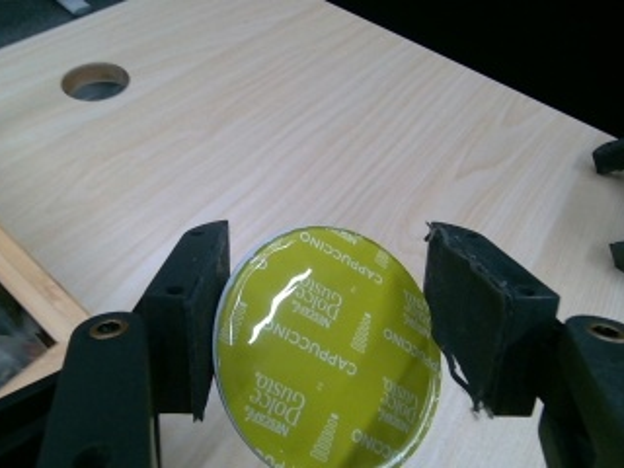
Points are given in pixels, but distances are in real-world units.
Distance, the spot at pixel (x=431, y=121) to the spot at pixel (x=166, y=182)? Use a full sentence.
The straight-line distance between the spot at pixel (x=431, y=121) and the spot at pixel (x=166, y=182) is 21.3 cm.
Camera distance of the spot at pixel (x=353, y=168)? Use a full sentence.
By my estimate, the spot at pixel (x=353, y=168) is 29.9 cm from the camera.
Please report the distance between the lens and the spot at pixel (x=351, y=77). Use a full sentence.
From the viewpoint of this photo, the spot at pixel (x=351, y=77) is 36.6 cm away.
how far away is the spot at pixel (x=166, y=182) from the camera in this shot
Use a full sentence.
The depth at the spot at pixel (x=166, y=182) is 26.7 cm.
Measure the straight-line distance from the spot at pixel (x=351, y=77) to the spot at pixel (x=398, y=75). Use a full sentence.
The spot at pixel (x=398, y=75) lies at a distance from the spot at pixel (x=351, y=77) of about 4.4 cm.
